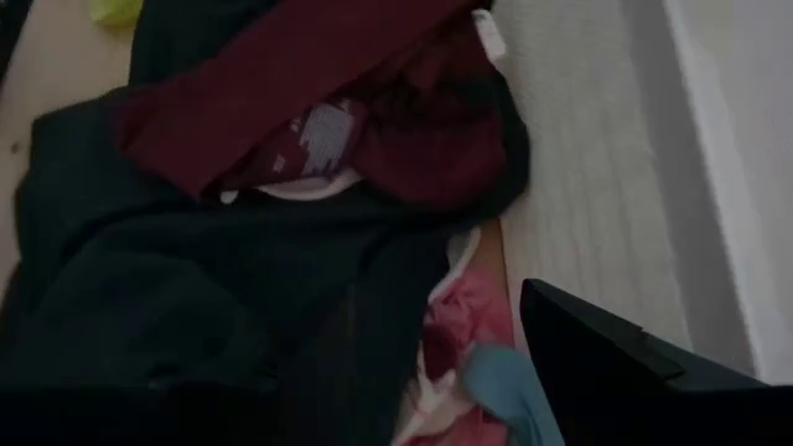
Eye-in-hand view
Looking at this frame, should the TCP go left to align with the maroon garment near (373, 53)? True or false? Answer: true
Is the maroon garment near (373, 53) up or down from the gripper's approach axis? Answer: up
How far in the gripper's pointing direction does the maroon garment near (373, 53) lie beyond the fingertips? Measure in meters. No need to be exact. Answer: 0.15 meters
